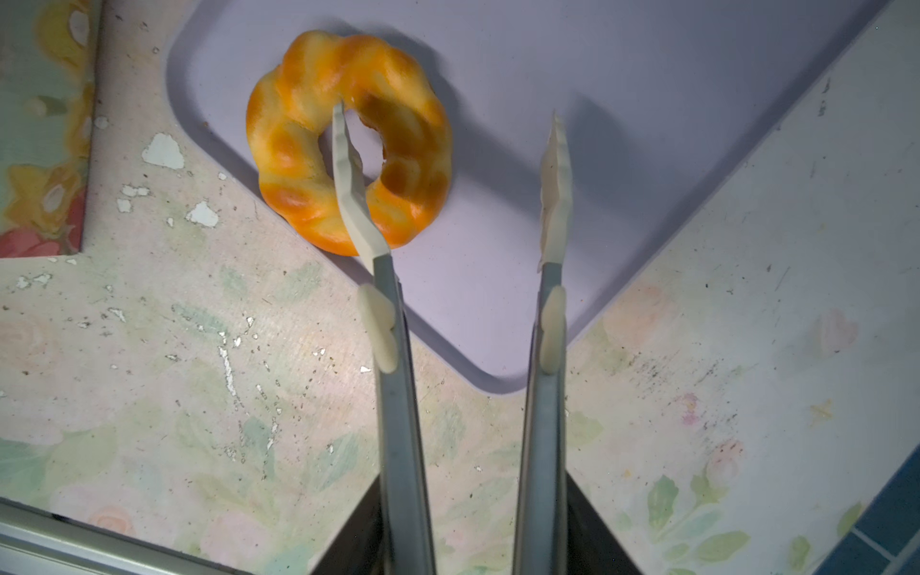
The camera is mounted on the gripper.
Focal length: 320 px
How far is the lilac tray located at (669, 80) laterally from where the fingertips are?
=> I'd say 12.6 centimeters to the right.
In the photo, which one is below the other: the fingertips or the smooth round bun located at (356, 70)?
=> The fingertips appear below the smooth round bun located at (356, 70) in the photo.
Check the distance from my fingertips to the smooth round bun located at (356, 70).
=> Roughly 17.7 centimeters.
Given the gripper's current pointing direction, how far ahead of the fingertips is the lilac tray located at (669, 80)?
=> I'd say 17.1 centimeters.
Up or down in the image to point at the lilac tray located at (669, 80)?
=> Shift up, then it points at the lilac tray located at (669, 80).
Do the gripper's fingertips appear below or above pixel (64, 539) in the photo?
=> The gripper's fingertips appear above pixel (64, 539) in the photo.
